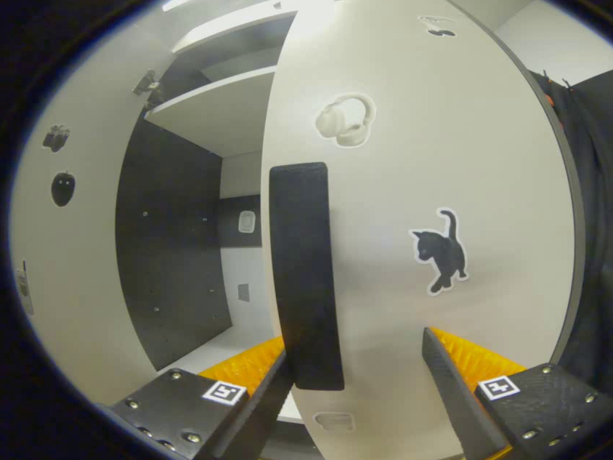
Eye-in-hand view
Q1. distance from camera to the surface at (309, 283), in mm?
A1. 111

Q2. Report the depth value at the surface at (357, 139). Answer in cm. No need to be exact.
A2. 14

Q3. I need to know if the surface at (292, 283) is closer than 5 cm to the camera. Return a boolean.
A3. False

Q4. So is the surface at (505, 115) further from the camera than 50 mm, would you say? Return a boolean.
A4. True

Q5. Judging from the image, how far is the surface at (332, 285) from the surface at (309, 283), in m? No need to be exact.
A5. 0.01

